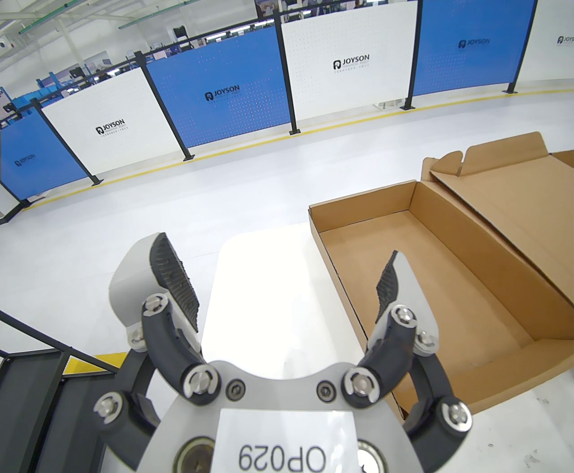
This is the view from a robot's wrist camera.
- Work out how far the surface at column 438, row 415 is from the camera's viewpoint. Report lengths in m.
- around 0.060 m
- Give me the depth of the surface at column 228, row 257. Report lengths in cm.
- around 41.7 cm
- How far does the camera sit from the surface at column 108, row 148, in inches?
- around 99.4 in
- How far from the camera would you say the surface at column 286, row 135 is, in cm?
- around 256.4 cm
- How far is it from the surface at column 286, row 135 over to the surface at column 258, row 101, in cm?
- around 48.3 cm
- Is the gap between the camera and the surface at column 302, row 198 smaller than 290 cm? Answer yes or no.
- yes
